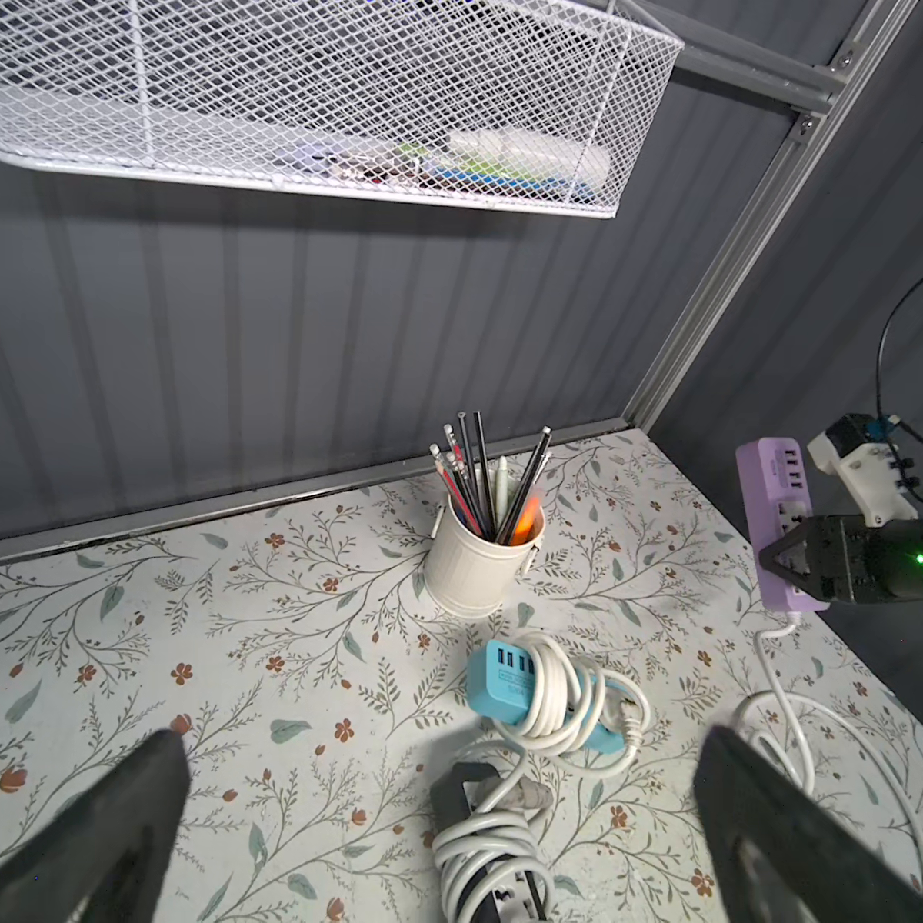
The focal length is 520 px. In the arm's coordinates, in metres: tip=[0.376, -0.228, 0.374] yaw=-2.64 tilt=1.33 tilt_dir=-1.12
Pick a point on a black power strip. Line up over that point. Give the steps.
Black power strip: at (488, 847)
Spot straight below the gripper: below the image
Error right in the image: about 0.100 m
Error up in the image: about 0.063 m
Image right, in the arm's axes = (cos(yaw), sin(yaw)) = (cos(-2.64), sin(-2.64)) = (-0.877, -0.481)
Image up, in the arm's axes = (-sin(yaw), cos(yaw)) = (0.481, -0.877)
Move = error right * image right + error up * image up = 0.100 * (-0.877, -0.481) + 0.063 * (0.481, -0.877) = (-0.057, -0.103) m
New position = tip + move = (0.376, -0.228) + (-0.057, -0.103) = (0.319, -0.331) m
Distance to move = sqrt((-0.057)^2 + (-0.103)^2) = 0.118 m
Lined up before the move (within 0.02 m)? 0.118 >= 0.02, so no
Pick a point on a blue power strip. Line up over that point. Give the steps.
Blue power strip: at (508, 679)
Spot straight below the gripper: below the image
Error right in the image: about 0.125 m
Error up in the image: about 0.174 m
Image right, in the arm's axes = (cos(yaw), sin(yaw)) = (cos(-2.64), sin(-2.64)) = (-0.877, -0.481)
Image up, in the arm's axes = (-sin(yaw), cos(yaw)) = (0.481, -0.877)
Move = error right * image right + error up * image up = 0.125 * (-0.877, -0.481) + 0.174 * (0.481, -0.877) = (-0.026, -0.213) m
New position = tip + move = (0.376, -0.228) + (-0.026, -0.213) = (0.350, -0.441) m
Distance to move = sqrt((-0.026)^2 + (-0.213)^2) = 0.215 m
Lined up before the move (within 0.02 m)? 0.215 >= 0.02, so no
